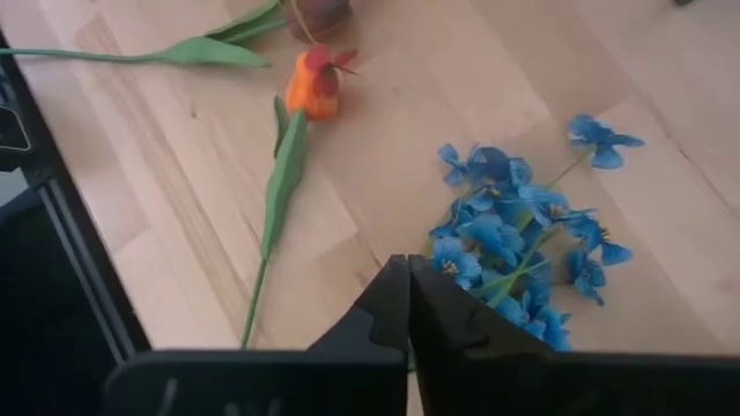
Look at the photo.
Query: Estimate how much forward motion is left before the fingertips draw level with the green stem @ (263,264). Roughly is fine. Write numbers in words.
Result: thirteen centimetres
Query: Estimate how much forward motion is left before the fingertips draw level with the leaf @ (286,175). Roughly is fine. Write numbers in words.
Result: fourteen centimetres
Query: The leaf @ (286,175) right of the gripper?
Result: nope
